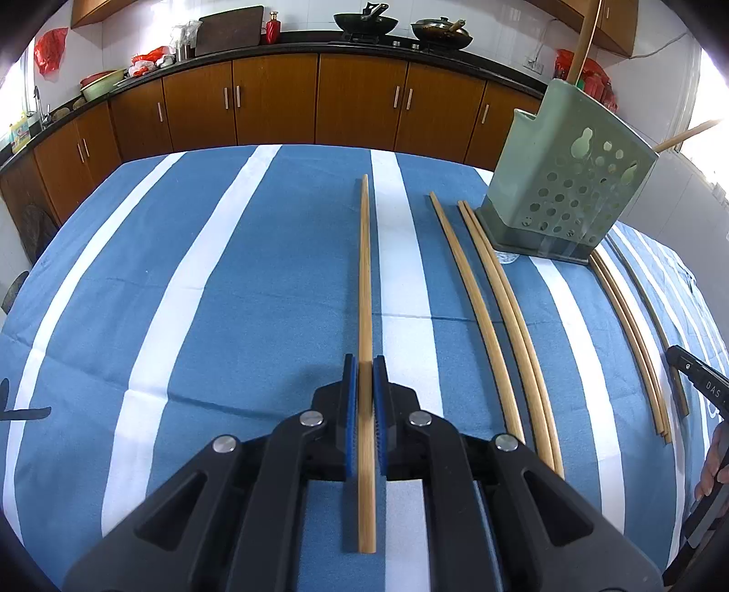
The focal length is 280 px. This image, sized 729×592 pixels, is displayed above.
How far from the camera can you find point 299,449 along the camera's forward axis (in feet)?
0.20

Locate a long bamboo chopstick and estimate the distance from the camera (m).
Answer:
(364, 273), 0.169 m

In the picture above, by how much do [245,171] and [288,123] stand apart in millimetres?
1106

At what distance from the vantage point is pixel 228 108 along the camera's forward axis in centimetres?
96.4

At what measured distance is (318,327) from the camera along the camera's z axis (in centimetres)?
14.4

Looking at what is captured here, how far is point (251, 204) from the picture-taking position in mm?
206

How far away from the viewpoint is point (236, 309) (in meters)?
0.14

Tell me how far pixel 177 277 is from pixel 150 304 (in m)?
0.03

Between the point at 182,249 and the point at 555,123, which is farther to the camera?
the point at 182,249

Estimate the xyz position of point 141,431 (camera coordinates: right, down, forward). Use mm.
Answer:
(-108, 65, 91)

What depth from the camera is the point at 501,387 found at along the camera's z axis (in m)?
0.13

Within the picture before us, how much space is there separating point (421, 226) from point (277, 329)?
0.442 feet

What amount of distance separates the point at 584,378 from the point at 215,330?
229 mm

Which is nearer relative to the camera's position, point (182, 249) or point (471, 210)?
point (182, 249)

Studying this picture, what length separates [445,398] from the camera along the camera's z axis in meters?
0.13

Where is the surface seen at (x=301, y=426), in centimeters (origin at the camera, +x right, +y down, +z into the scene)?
(-1.7, 3.6, 7.1)

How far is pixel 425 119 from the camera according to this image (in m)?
1.11

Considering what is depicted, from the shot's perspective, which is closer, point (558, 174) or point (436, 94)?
point (558, 174)

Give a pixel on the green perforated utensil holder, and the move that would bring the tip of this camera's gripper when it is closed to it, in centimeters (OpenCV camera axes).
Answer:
(569, 181), offset (15.1, -12.0, 2.1)
